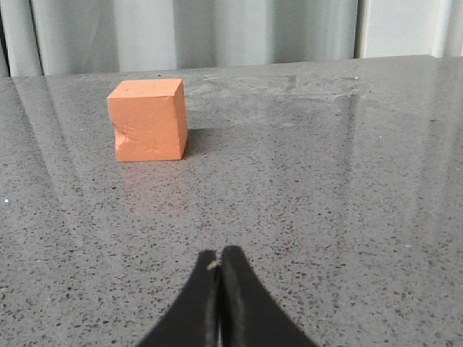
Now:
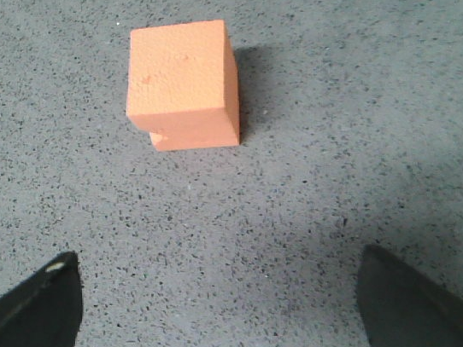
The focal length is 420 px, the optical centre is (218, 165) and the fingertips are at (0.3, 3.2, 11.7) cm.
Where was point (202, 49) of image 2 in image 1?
[165, 84]
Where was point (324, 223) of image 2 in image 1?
[238, 188]
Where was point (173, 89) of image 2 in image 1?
[142, 92]
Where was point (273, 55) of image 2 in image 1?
[214, 131]
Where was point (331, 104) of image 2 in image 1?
[250, 146]
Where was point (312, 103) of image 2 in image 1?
[237, 146]
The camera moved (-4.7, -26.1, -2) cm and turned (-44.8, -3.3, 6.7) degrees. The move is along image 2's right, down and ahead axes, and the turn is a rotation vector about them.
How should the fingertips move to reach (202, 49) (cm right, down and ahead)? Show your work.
In image 1: (165, 84)
Lens distortion: small
With the camera's turn undone = (165, 84) rotated by (44.8, 3.3, -6.7) degrees = (117, -431)
Disparity in y = -431 - 49 = -480 px
Pixels from centre = -431 - 165 = -596 px
Depth = (focal length * move down - pixels from centre * move ahead) / disparity = (420 * (-26.1) - (-596) * (-2)) / (-480) = (-10962 - 1192) / (-480) = -12154 / (-480) = 25.3 cm
Right of the camera = (x - centre x) * depth / focal length = (202 - 218) * 25.3 / 420 = -1.0 cm
Down from the camera = (y - centre y) * depth / focal length = (49 - 165) * 25.3 / 420 = -7.0 cm
Offset = (right, down, depth) - fingertips = (-1.0, -7.0, 25.3) - (0.3, 3.2, 11.7) = (-1.3, -10.2, 13.6) cm
If I closed now, would that point be between the fingertips? no
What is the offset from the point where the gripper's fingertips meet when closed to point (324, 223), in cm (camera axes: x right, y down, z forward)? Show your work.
In image 1: (238, 188)
Lens distortion: small
With the camera's turn undone = (238, 188) rotated by (44.8, 3.3, -6.7) degrees = (253, -215)
Disparity in y = -215 - 223 = -438 px
Pixels from centre = -215 - 165 = -380 px
Depth = (focal length * move down - pixels from centre * move ahead) / disparity = (420 * (-26.1) - (-380) * (-2)) / (-438) = (-10962 - 760) / (-438) = -11722 / (-438) = 26.8 cm
Right of the camera = (x - centre x) * depth / focal length = (324 - 218) * 26.8 / 420 = 6.8 cm
Down from the camera = (y - centre y) * depth / focal length = (223 - 165) * 26.8 / 420 = 3.7 cm
Offset = (right, down, depth) - fingertips = (6.8, 3.7, 26.8) - (0.3, 3.2, 11.7) = (6.5, 0.5, 15.1) cm
If I closed now, would that point be between the fingertips? no
